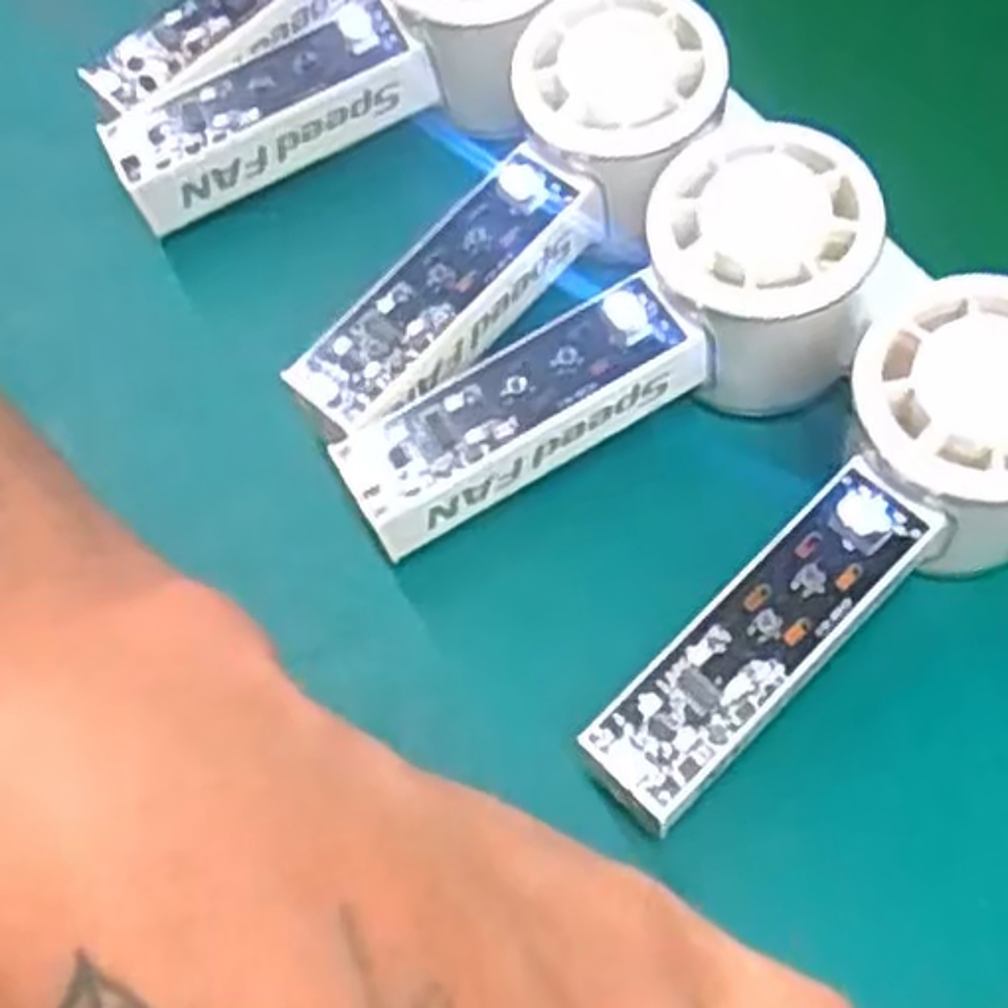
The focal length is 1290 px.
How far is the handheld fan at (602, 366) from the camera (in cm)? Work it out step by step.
Endpoints: (393, 561), (867, 165)
Real size: about 15.8 cm
Apparent size = sqrt((867 - 393)^2 + (561 - 165)^2) = 618 px
Depth = focal length * real size / apparent size = 1290 * 15.8 / 618 = 33.0 cm
